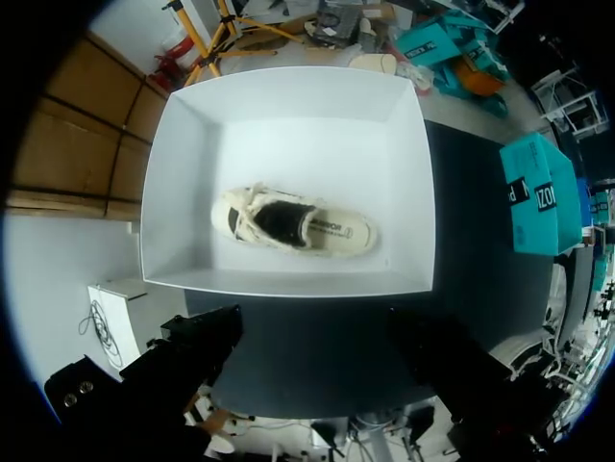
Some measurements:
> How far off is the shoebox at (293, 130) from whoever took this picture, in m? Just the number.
0.342
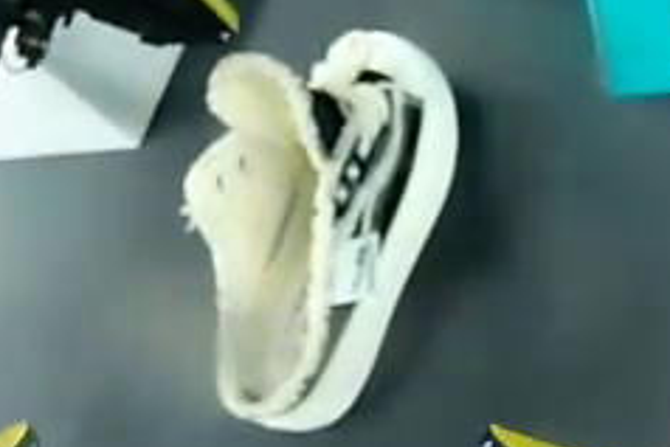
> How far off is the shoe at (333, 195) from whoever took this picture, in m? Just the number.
0.290
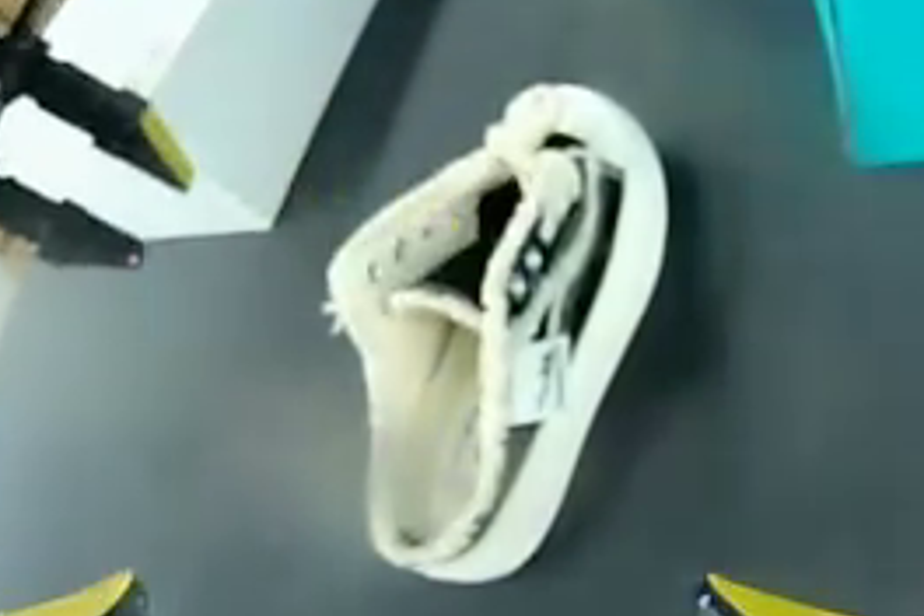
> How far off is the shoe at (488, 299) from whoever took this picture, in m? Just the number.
0.286
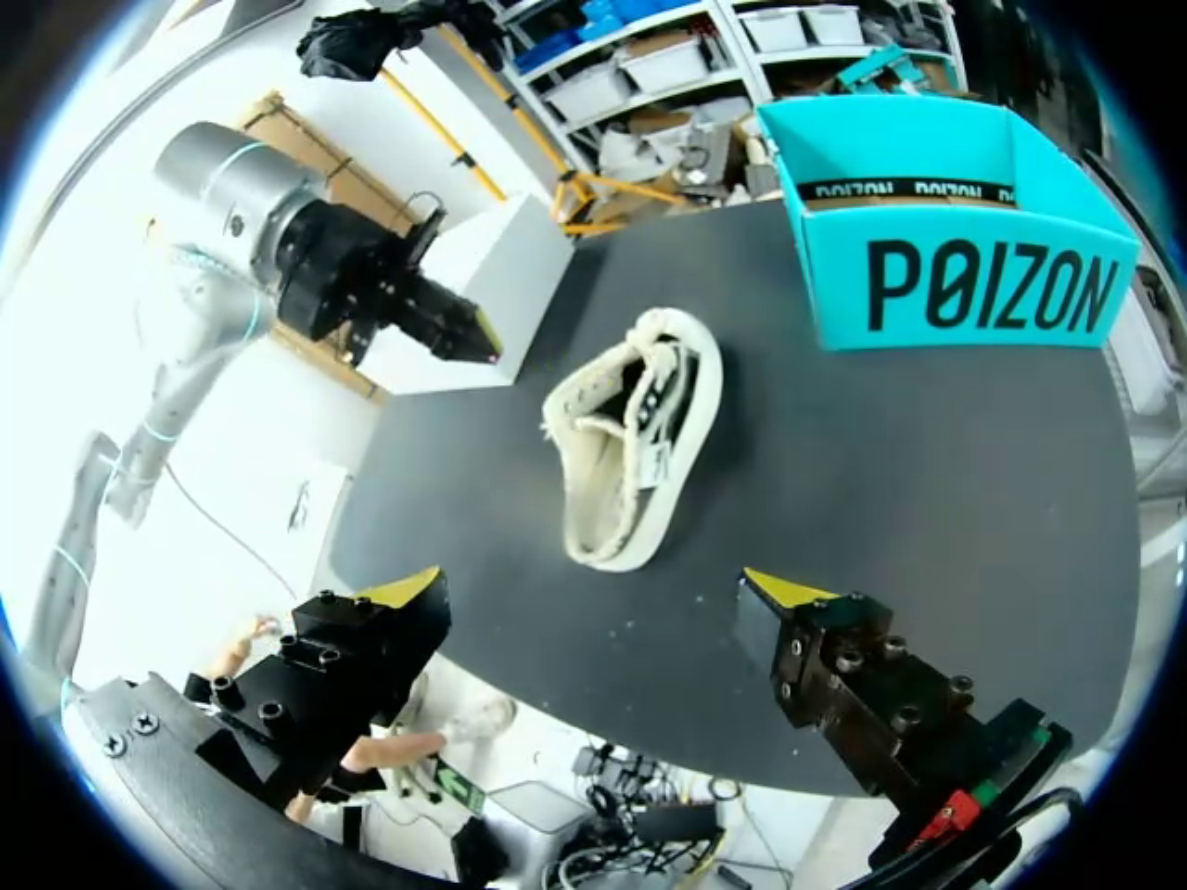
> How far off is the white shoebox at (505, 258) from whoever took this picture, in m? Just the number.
0.509
